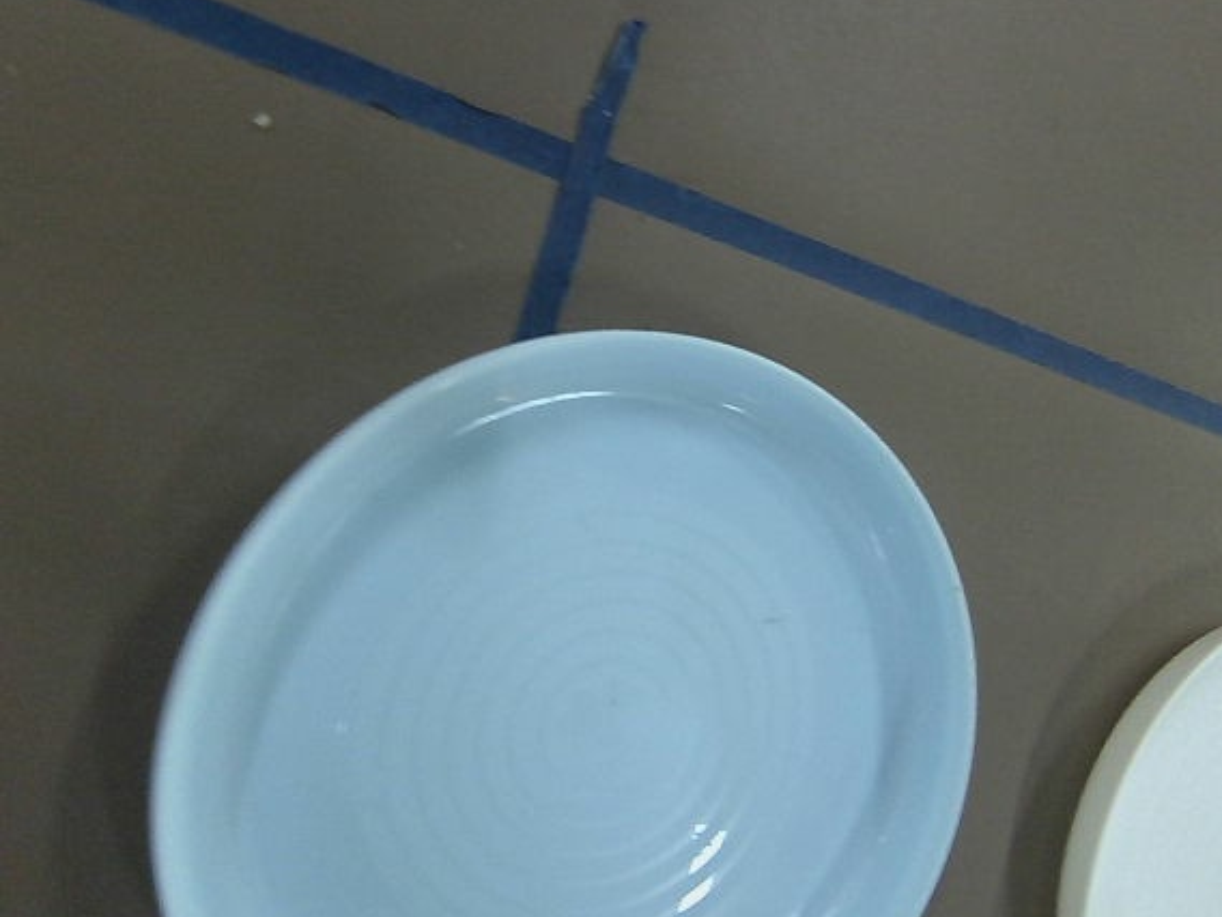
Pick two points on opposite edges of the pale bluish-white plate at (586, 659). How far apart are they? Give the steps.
Actual size ≈ 17.8 cm
Edge pixels: (188, 641), (969, 641)
Size in pixels = 969 - 188 = 781 px
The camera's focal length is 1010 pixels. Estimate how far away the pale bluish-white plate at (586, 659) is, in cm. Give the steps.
Distance = focal length · actual size / size in pixels = 1010 · 17.8 / 781 = 23.0 cm
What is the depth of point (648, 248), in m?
0.246
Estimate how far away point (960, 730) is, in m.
0.256
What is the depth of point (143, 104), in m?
0.202
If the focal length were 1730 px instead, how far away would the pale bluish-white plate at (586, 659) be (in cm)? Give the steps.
Distance = focal length · actual size / size in pixels = 1730 · 17.8 / 781 = 39.4 cm
